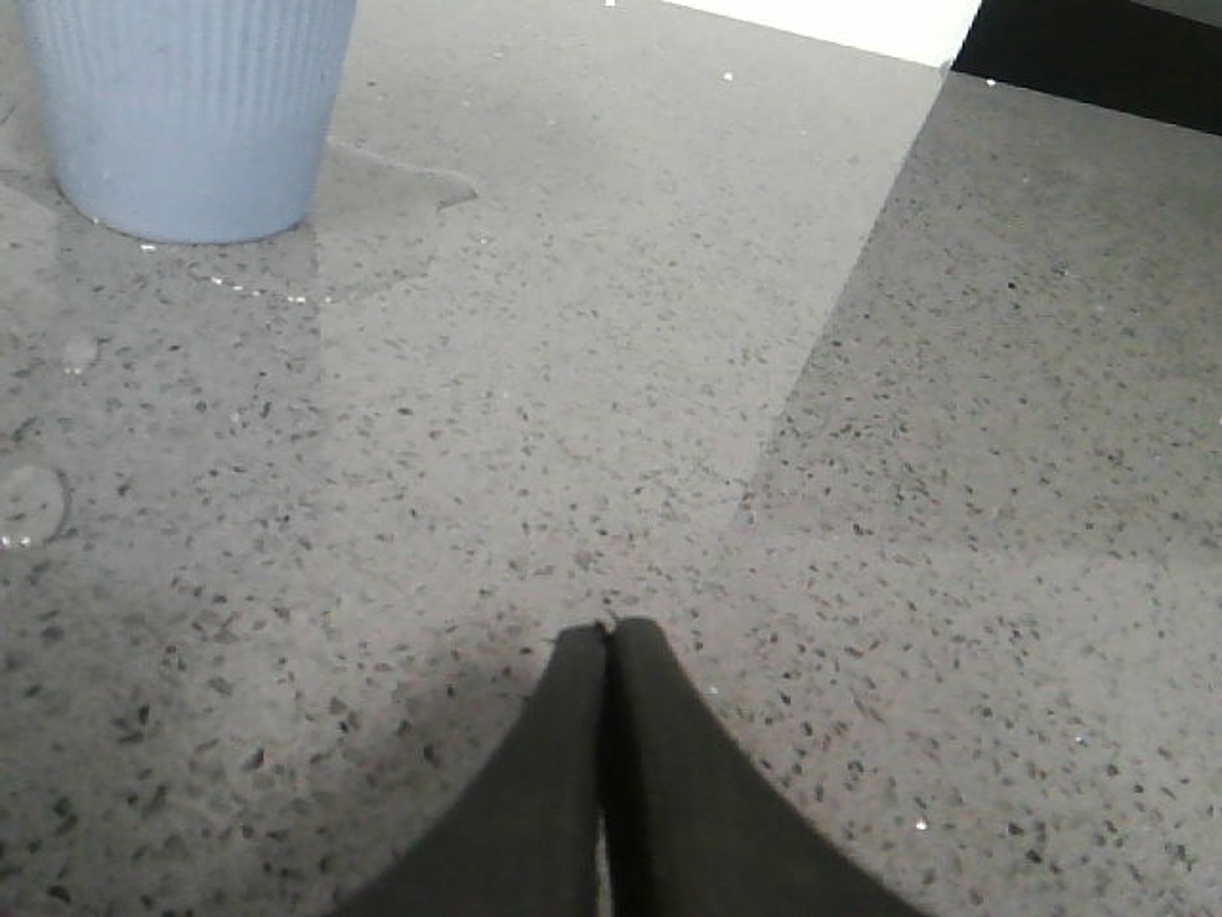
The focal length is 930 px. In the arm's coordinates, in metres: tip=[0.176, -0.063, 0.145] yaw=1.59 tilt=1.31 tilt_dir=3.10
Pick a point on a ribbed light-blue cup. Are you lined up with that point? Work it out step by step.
Ribbed light-blue cup: pixel (188, 106)
Spot straight below the gripper: (584, 809)
Gap right in the picture: about -0.092 m
Gap up in the picture: about 0.120 m
Picture right, in the arm's axes = (cos(yaw), sin(yaw)) = (cos(1.59), sin(1.59)) = (-0.019, 1.000)
Picture up, in the arm's axes = (-sin(yaw), cos(yaw)) = (-1.000, -0.019)
Move = gap right * picture right + gap up * picture up = -0.092 * (-0.019, 1.000) + 0.120 * (-1.000, -0.019) = (-0.118, -0.094) m
Goal = tip + move = (0.176, -0.063) + (-0.118, -0.094) = (0.058, -0.157) m
Length of the move = sqrt((-0.118)^2 + (-0.094)^2) = 0.151 m
Lined up (within 0.02 m)? 0.151 >= 0.02, so no
